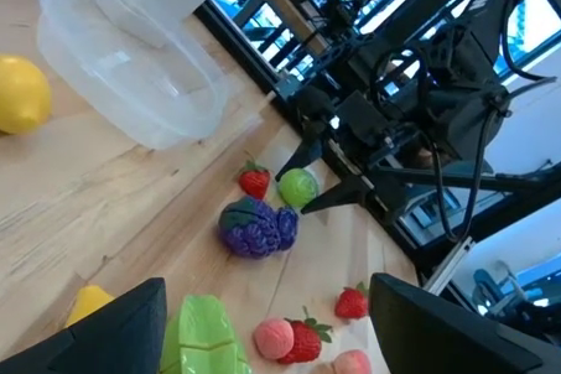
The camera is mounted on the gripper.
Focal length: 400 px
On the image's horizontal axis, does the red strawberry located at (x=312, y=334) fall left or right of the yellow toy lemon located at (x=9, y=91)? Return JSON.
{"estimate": "right"}
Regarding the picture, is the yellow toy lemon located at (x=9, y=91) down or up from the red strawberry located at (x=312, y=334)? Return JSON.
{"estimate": "up"}
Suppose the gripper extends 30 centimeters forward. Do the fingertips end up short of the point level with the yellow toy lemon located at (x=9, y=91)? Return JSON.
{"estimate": false}
